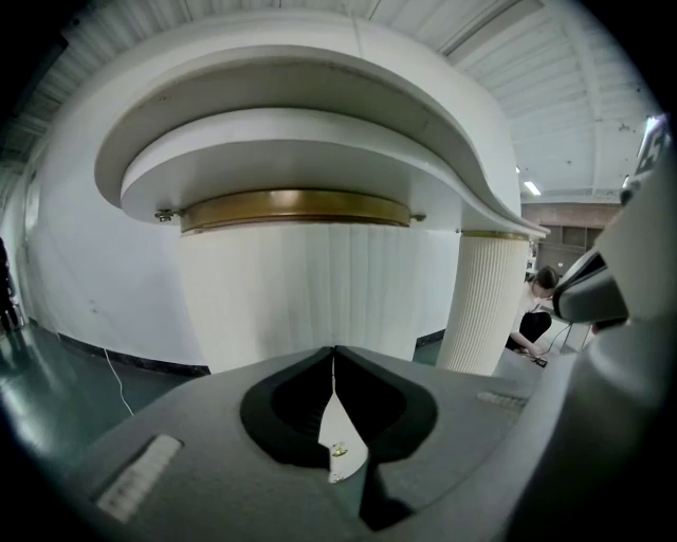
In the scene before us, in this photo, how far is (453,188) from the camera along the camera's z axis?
10.2 centimetres

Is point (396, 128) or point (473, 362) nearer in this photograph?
point (396, 128)

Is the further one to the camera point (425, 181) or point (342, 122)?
point (425, 181)

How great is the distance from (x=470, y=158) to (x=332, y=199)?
0.348 ft

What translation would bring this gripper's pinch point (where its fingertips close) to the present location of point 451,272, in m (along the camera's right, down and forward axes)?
(0.720, -0.028, 0.780)

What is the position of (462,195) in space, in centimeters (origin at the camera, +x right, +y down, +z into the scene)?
(11.5, -6.7, 11.6)

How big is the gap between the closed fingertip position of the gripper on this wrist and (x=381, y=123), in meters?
0.131

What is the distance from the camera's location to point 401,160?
8.4cm

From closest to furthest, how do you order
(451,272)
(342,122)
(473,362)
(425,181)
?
(342,122)
(425,181)
(473,362)
(451,272)

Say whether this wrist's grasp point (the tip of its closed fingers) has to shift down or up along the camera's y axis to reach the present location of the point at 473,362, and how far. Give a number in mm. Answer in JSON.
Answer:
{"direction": "down", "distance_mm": 347}

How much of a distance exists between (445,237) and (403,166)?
3.108 ft

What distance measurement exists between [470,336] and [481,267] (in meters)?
0.287

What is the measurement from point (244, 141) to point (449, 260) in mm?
1094

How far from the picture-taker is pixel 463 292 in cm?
53.6

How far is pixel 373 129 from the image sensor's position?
0.055 metres

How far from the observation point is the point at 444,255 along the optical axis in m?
0.850

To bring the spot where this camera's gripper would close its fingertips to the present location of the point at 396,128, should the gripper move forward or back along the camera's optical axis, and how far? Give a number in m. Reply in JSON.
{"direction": "back", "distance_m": 0.052}

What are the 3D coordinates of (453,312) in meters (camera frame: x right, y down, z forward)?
(0.509, 0.194, 0.595)

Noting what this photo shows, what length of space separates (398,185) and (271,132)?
0.105 meters

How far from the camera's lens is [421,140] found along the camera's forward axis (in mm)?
66

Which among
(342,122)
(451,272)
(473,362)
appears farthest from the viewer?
(451,272)

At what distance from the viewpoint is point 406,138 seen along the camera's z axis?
6.2 centimetres

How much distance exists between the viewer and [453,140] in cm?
6.1

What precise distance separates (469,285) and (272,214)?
2.281 ft

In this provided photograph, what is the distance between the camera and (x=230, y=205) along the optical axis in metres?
0.111

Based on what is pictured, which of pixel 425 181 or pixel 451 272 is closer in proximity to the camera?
pixel 425 181

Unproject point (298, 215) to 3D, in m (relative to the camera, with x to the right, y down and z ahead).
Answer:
(-0.029, -0.040, 0.115)
